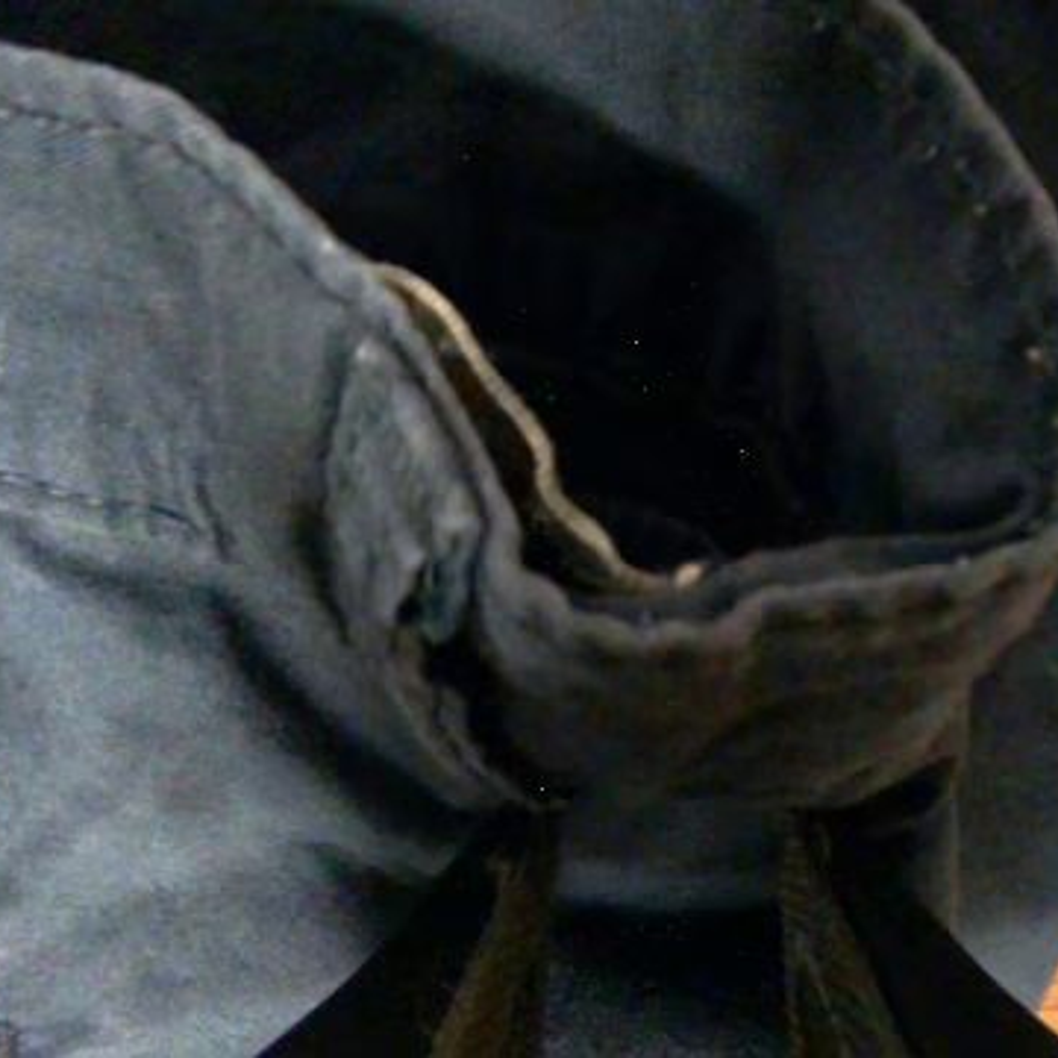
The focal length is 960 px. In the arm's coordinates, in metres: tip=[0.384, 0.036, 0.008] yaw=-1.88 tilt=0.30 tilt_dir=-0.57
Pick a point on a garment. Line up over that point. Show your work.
Garment: pixel (180, 630)
Where the gripper would land: (649, 825)
Error right in the picture ≈ -0.054 m
Error up in the picture ≈ 0.020 m
Picture right, in the arm's axes = (cos(yaw), sin(yaw)) = (cos(-1.88), sin(-1.88)) = (-0.304, -0.953)
Picture up, in the arm's axes = (-sin(yaw), cos(yaw)) = (0.953, -0.304)
Move = error right * picture right + error up * picture up = -0.054 * (-0.304, -0.953) + 0.020 * (0.953, -0.304) = (0.035, 0.045) m
Target = tip + move = (0.384, 0.036) + (0.035, 0.045) = (0.419, 0.081) m
Distance to move = sqrt(0.035^2 + 0.045^2) = 0.057 m
Lined up to begin with (within 0.02 m)? 0.057 >= 0.02, so no
